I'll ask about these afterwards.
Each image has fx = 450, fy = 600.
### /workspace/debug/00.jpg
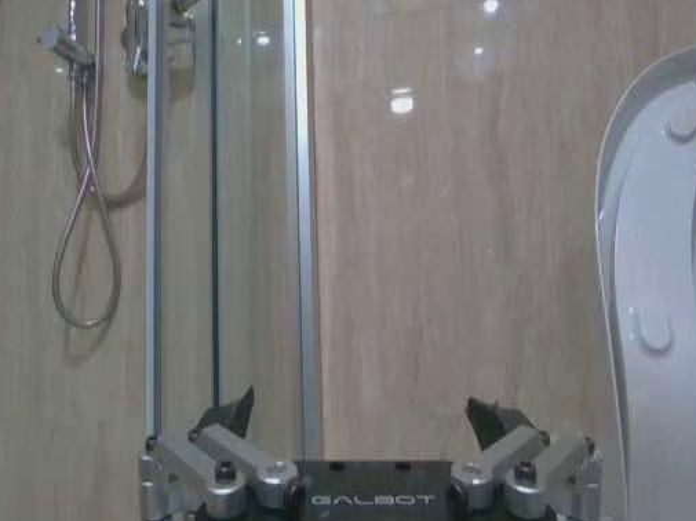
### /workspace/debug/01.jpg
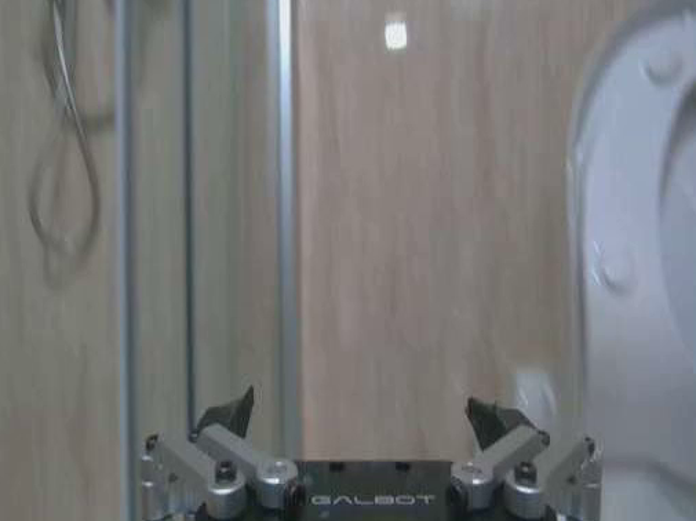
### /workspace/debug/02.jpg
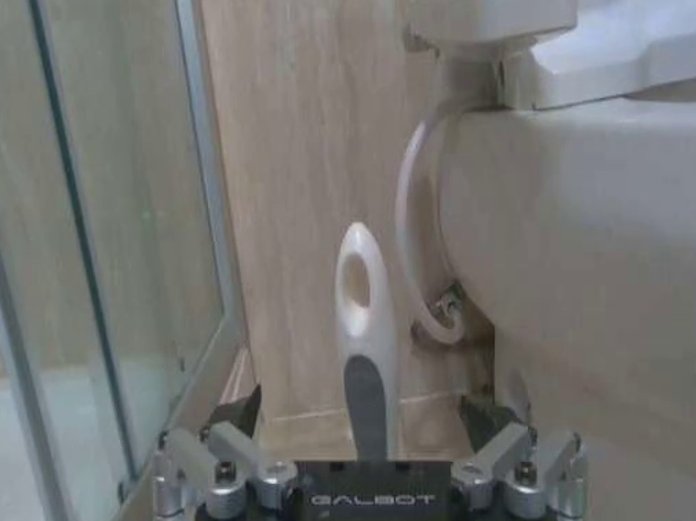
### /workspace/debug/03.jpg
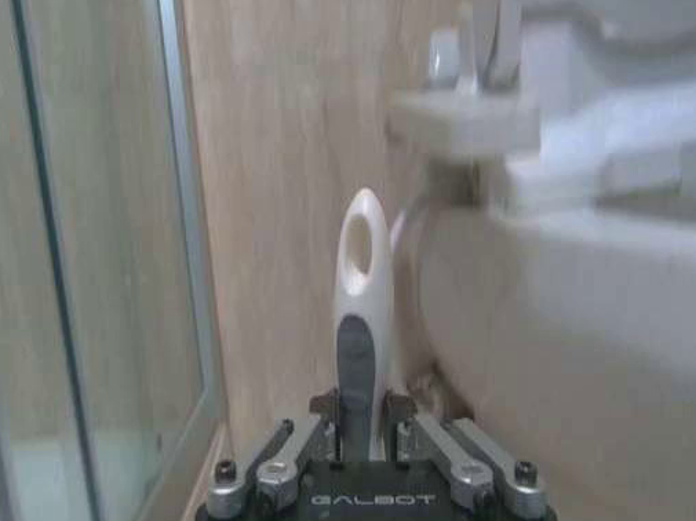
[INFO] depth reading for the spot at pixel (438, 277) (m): 0.552
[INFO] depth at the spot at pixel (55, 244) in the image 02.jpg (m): 0.367
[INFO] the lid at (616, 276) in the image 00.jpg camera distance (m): 0.508
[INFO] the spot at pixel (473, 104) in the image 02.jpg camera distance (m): 0.543
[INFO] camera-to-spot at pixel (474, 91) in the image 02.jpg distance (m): 0.541
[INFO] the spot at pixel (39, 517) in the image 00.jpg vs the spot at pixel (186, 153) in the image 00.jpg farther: spot at pixel (39, 517) in the image 00.jpg
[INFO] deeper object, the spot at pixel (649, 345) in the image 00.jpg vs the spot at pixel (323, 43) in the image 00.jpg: spot at pixel (323, 43) in the image 00.jpg
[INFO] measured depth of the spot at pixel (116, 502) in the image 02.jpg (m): 0.410
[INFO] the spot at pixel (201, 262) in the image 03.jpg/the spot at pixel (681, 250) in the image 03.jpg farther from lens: spot at pixel (201, 262) in the image 03.jpg
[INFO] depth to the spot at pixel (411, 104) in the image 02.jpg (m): 0.746
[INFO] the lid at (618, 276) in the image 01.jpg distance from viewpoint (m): 0.487
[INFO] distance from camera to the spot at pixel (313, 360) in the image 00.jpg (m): 0.829
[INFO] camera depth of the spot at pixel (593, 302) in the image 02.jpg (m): 0.340
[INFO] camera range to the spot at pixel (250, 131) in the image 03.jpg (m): 0.763
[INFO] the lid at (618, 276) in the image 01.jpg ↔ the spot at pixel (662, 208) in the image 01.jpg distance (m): 0.096
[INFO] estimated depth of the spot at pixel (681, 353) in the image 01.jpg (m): 0.469
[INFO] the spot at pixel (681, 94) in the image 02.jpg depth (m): 0.395
